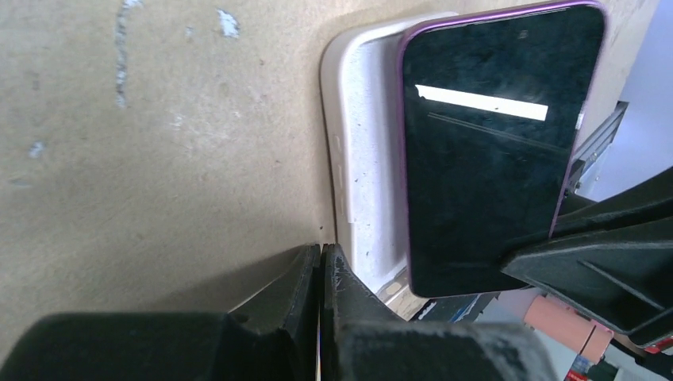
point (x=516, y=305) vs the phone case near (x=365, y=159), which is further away Point (x=516, y=305)
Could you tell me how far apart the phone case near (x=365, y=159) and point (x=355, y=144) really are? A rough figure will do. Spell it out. One centimetre
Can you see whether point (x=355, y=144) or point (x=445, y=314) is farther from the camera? Point (x=445, y=314)
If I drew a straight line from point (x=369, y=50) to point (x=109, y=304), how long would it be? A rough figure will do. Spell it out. Eleven centimetres
